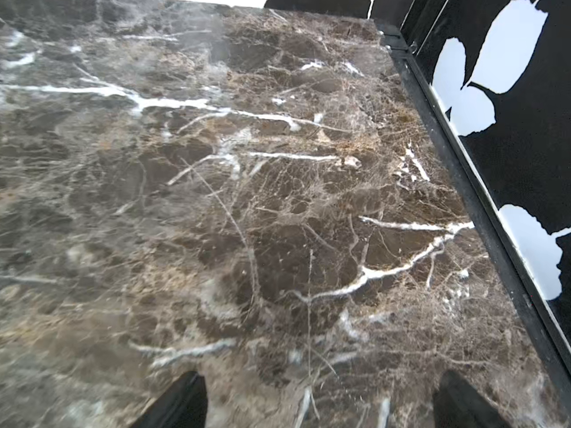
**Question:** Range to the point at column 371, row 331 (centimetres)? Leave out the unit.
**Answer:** 21.2

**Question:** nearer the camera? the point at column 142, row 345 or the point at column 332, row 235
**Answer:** point at column 142, row 345

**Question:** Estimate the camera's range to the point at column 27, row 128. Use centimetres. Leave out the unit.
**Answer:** 24.2

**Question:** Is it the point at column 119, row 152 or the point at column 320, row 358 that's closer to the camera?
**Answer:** point at column 320, row 358

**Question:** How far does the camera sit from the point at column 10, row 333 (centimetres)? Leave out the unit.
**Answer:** 18.4

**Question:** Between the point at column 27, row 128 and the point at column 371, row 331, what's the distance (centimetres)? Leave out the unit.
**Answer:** 29.0

